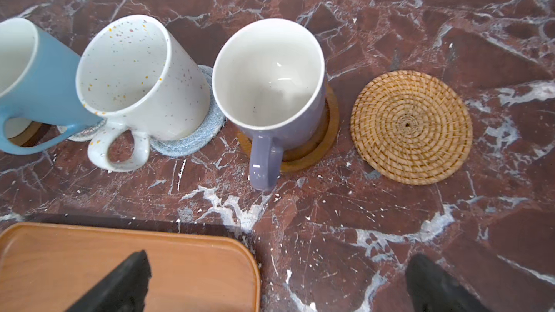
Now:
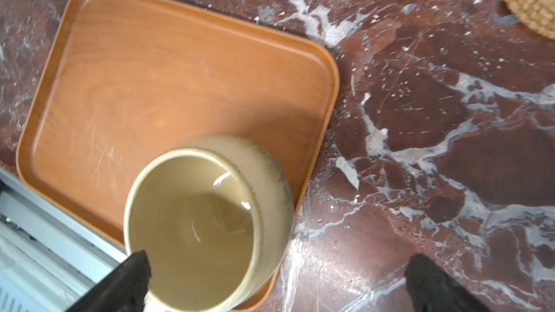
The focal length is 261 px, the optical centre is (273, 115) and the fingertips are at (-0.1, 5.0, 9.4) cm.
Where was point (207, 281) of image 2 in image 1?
out of view
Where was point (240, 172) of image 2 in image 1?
out of view
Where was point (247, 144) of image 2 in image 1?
out of view
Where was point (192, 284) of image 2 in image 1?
out of view
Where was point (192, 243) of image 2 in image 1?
out of view
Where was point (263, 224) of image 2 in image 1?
out of view
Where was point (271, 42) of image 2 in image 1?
[192, 243]
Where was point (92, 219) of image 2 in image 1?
out of view
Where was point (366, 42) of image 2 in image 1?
[275, 220]
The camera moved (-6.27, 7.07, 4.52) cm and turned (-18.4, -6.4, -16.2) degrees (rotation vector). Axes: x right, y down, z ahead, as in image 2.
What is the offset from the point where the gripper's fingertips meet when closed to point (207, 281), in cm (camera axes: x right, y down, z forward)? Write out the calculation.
Match in image 1: out of view, so can't triangulate
Estimated depth ≈ 15.7 cm
Right of the camera ≈ -4.0 cm
Down from the camera ≈ 9.3 cm
Offset = (right, down, depth) - fingertips = (-4.0, 9.3, 15.7) - (-0.1, 5.0, 9.4) = (-3.9, 4.3, 6.3) cm
Would closing now pinch that exact spot? no
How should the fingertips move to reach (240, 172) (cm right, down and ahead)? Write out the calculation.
Match in image 1: out of view, so can't triangulate
Estimated depth ≈ 14.2 cm
Right of the camera ≈ -1.8 cm
Down from the camera ≈ 2.9 cm
Offset = (right, down, depth) - fingertips = (-1.8, 2.9, 14.2) - (-0.1, 5.0, 9.4) = (-1.7, -2.1, 4.8) cm
Would closing now pinch that exact spot? no
